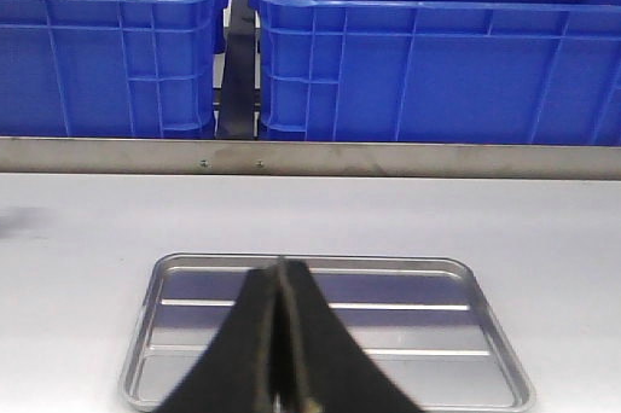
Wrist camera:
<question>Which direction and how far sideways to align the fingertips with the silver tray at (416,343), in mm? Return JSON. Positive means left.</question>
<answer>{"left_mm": -92}</answer>
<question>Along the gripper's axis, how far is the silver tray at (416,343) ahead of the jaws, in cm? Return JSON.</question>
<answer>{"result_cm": 21}</answer>
